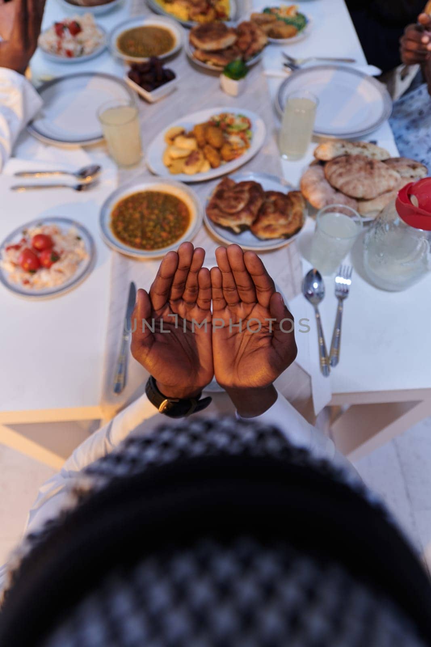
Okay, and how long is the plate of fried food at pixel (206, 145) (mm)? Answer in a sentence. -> The longest measurement of the plate of fried food at pixel (206, 145) is around 265 mm.
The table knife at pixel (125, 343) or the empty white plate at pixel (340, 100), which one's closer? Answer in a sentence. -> Between the empty white plate at pixel (340, 100) and the table knife at pixel (125, 343), the lens is nearest to the table knife.
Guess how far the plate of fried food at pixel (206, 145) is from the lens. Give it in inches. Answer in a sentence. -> Relative to the camera, the plate of fried food at pixel (206, 145) sits at a depth of 39.4 in.
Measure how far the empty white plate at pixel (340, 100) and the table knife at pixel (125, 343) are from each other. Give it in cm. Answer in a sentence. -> Between the empty white plate at pixel (340, 100) and the table knife at pixel (125, 343), the distance is 80.7 cm.
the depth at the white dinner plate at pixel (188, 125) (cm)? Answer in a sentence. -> The depth of the white dinner plate at pixel (188, 125) is 106.3 cm.
